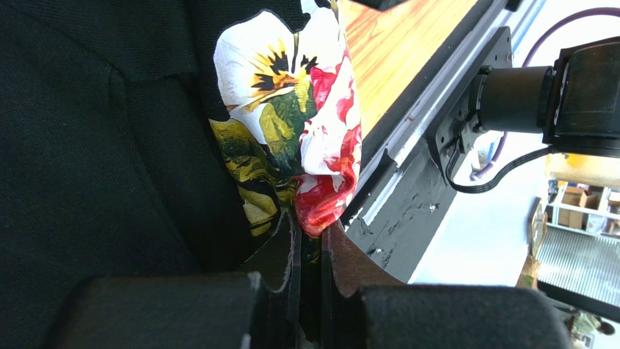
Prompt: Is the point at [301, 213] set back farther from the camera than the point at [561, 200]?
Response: no

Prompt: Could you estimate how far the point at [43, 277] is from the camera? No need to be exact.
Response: It's about 10 cm away.

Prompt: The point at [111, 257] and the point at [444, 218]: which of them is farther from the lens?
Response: The point at [444, 218] is the more distant one.

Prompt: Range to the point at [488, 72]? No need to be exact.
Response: 31 cm from the camera.

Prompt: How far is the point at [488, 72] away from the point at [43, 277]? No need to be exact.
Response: 36 cm

